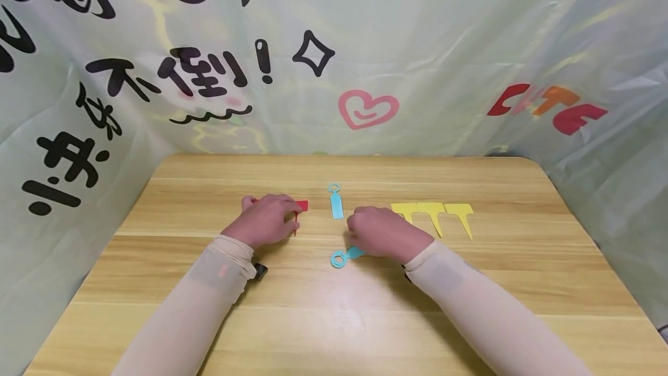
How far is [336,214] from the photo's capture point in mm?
544

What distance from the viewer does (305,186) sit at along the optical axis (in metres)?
0.596

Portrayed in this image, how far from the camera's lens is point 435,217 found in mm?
537

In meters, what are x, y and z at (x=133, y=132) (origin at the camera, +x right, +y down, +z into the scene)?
(-0.429, -0.134, 0.534)

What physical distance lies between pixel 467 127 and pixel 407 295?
0.429 metres

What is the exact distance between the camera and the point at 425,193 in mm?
578

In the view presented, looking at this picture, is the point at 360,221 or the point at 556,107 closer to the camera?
the point at 360,221

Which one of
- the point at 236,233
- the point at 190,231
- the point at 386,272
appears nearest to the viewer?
the point at 236,233

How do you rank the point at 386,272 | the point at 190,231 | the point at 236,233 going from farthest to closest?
1. the point at 190,231
2. the point at 386,272
3. the point at 236,233

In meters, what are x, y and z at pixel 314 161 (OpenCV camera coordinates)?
(-0.040, -0.079, 0.651)

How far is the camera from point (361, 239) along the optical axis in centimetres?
40.5

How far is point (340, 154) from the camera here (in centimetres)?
66.0

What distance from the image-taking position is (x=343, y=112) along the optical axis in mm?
518

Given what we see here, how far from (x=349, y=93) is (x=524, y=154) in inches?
21.32

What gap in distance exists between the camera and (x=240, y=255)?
379 millimetres

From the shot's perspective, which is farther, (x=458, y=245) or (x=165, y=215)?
(x=165, y=215)

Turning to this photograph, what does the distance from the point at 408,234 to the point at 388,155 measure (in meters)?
0.350

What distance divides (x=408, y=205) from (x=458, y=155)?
237 mm

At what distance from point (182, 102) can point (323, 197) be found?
1.218ft

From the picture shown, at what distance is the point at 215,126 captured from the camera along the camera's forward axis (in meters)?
0.574

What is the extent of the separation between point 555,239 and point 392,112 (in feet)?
1.457

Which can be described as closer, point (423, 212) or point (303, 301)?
point (303, 301)

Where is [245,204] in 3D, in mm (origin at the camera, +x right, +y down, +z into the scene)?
(-170, 38, 493)
